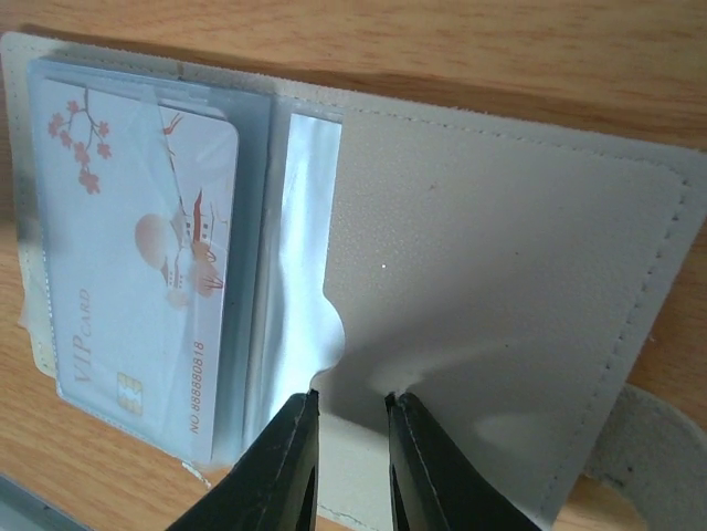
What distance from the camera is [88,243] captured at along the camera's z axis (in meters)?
0.106

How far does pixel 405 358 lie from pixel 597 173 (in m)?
0.049

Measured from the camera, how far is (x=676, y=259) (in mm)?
70

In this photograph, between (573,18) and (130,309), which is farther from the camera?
(130,309)

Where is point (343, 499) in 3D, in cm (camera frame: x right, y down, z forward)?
(-0.2, 6.0, 10.9)

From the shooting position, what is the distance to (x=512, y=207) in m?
0.077

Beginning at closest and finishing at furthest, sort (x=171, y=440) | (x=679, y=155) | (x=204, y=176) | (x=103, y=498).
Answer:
(x=679, y=155) < (x=204, y=176) < (x=171, y=440) < (x=103, y=498)

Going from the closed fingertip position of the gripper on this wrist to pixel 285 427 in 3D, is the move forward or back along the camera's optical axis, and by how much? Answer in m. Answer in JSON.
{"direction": "back", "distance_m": 0.020}

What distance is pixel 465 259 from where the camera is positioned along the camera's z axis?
81mm

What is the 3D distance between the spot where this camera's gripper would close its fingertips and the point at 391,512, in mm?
27

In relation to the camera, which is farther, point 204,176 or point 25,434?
point 25,434

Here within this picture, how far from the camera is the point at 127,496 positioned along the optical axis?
15.7 cm

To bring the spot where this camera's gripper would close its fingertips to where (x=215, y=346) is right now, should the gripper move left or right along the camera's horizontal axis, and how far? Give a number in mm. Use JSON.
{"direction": "left", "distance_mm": 32}

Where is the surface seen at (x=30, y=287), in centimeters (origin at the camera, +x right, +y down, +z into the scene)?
(-10.5, 0.8, 14.1)

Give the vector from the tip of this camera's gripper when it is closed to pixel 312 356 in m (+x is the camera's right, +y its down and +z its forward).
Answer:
(-0.009, -0.012, 0.004)

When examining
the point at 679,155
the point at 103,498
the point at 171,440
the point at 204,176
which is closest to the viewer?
the point at 679,155

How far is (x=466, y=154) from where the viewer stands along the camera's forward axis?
0.254ft

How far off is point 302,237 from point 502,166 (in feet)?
0.139

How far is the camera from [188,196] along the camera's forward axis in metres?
0.092

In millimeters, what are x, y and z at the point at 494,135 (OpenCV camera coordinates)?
(25, -22, 76)

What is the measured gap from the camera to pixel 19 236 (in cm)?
13.7

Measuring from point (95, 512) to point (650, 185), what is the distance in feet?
0.692

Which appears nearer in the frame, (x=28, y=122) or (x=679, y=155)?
(x=679, y=155)

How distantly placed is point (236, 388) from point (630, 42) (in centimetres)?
10.6

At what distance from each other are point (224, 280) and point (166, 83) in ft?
0.139

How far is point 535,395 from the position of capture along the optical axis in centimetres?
8.1
